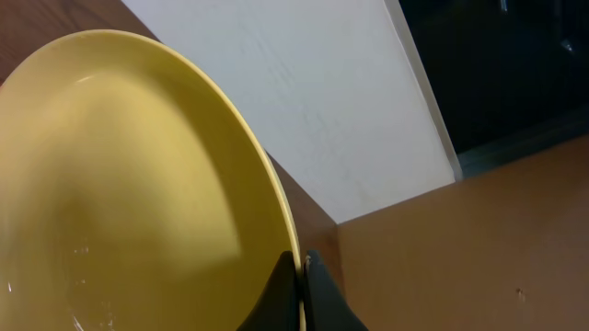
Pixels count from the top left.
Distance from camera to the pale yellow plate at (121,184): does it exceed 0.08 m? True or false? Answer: True
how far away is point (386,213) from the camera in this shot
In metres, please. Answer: 0.846
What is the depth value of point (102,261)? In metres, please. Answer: 0.139
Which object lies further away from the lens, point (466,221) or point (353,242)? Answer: point (353,242)
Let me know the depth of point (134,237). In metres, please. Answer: 0.133
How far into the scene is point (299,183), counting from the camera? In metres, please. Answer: 0.788
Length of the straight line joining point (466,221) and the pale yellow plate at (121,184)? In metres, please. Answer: 0.774
